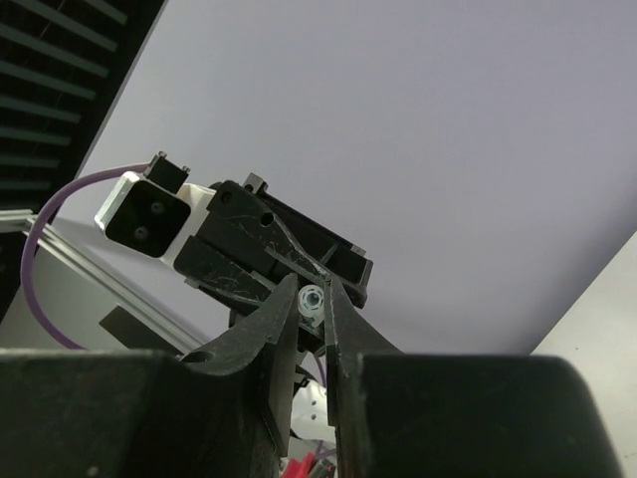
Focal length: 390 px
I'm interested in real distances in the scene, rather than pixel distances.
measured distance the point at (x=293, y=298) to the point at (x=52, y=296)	2.692 metres
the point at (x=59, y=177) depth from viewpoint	2.466 metres
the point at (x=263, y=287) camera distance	0.203 metres
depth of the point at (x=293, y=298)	0.122 metres
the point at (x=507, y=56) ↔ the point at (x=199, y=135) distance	0.549 metres
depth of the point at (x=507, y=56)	0.631 metres
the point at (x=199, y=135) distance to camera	0.724 metres
